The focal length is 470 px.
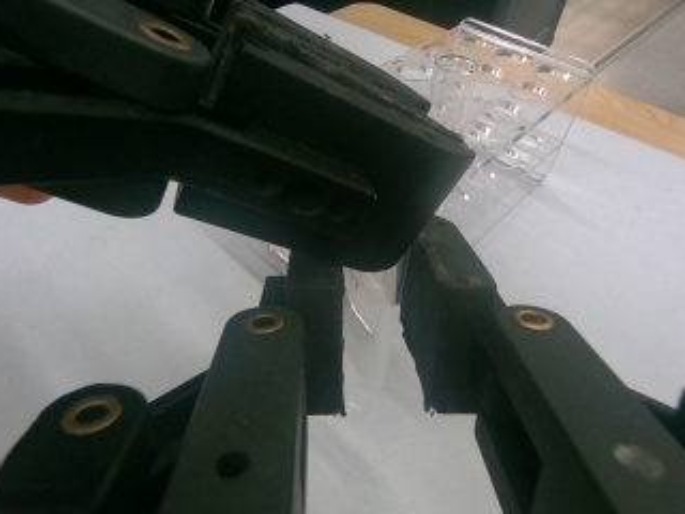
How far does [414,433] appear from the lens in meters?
0.18

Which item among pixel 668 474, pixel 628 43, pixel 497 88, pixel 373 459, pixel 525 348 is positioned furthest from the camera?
pixel 628 43

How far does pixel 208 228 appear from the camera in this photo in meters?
0.25

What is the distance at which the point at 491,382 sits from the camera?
7.7 cm

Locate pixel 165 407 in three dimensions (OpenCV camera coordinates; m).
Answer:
(-0.025, 0.021, 0.064)

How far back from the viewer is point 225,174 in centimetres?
6.6

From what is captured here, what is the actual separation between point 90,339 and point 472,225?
7.40 inches

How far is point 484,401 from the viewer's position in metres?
0.08

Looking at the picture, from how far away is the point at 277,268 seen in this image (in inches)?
9.11

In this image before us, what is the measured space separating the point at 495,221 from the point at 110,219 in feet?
0.68

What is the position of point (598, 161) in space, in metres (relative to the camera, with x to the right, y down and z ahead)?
(0.165, -0.062, 0.301)

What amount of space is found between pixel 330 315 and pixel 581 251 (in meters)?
0.21

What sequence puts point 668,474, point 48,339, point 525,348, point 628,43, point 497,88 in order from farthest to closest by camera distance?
point 628,43 > point 497,88 > point 48,339 > point 525,348 > point 668,474

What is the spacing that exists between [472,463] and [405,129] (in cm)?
14.5

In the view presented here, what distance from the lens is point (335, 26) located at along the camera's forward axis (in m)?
0.42

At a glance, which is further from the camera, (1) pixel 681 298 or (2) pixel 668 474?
(1) pixel 681 298

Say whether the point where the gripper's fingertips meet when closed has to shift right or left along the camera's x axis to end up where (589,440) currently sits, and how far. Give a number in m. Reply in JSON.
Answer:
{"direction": "right", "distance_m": 0.020}

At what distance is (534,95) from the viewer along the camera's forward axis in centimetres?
21.6

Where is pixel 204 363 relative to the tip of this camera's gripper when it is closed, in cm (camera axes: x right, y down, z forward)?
(-6.6, 3.8, 8.3)

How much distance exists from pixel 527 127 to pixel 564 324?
147mm

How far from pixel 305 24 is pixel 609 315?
0.35m

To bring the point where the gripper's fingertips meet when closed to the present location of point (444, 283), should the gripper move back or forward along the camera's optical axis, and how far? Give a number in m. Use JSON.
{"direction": "back", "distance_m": 0.034}

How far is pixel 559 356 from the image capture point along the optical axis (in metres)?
0.07

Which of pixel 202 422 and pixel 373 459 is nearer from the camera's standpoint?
pixel 202 422

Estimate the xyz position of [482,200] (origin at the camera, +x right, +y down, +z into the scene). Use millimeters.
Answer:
(76, -31, 253)

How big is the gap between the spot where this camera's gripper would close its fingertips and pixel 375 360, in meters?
0.10
